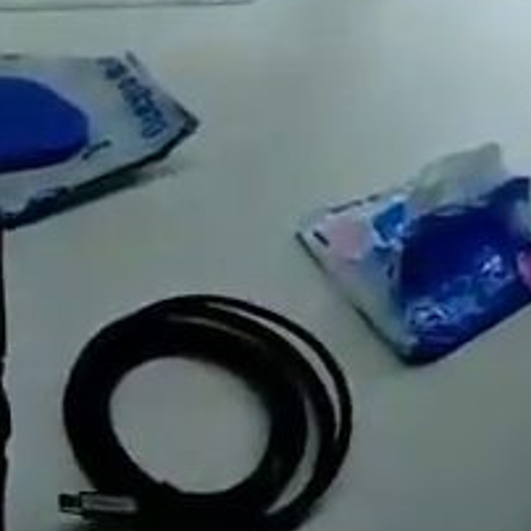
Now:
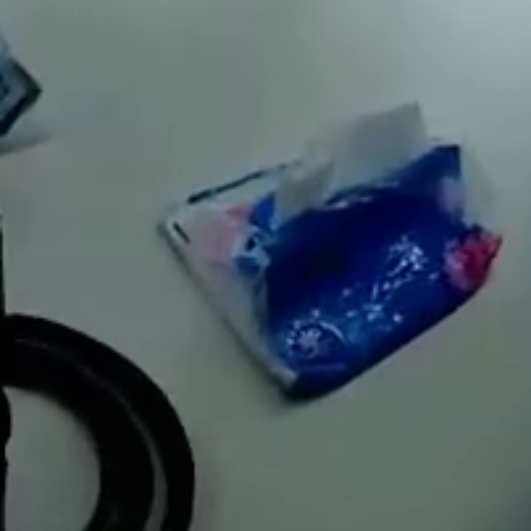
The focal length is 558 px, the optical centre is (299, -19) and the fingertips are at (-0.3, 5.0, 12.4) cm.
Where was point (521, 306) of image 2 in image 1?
out of view
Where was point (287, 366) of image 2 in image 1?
[410, 335]
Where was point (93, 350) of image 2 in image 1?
[257, 324]
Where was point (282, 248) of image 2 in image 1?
[413, 240]
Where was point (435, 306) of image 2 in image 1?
[513, 299]
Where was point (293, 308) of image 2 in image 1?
[412, 292]
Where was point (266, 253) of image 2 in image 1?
[401, 242]
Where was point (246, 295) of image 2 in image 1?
[379, 279]
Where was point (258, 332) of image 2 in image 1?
[390, 308]
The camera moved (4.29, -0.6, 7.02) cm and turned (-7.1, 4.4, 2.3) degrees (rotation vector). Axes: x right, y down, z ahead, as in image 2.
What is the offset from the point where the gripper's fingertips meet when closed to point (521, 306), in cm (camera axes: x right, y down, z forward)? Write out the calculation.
In image 1: out of view, so can't triangulate
Estimated depth ≈ 22.6 cm
Right of the camera ≈ 11.0 cm
Down from the camera ≈ 16.0 cm
Offset = (right, down, depth) - fingertips = (11.0, 16.0, 22.6) - (-0.3, 5.0, 12.4) = (11.3, 11.0, 10.2) cm
Would closing now pinch that exact spot? no
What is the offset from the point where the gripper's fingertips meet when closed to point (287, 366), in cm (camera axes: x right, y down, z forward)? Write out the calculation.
In image 1: (410, 335)
Lens distortion: noticeable, but triangulation still works here
Corrected for the turn = (410, 335) rotated by (7.1, -4.4, -2.3) degrees = (372, 238)
Disparity in y = 238 - 366 = -128 px
Pixels from centre = 238 - (-19) = 257 px
Depth = (focal length × move down - pixels from centre × move ahead) / disparity = (558 × (-0.6) - 257 × 7.02) / (-128) = (-334.8 - 1804.14) / (-128) = -2138.94 / (-128) = 16.7 cm
Right of the camera ≈ -0.4 cm
Down from the camera ≈ 13.9 cm
Offset = (right, down, depth) - fingertips = (-0.4, 13.9, 16.7) - (-0.3, 5.0, 12.4) = (-0.1, 8.9, 4.3) cm
Would closing now pinch that exact spot? no
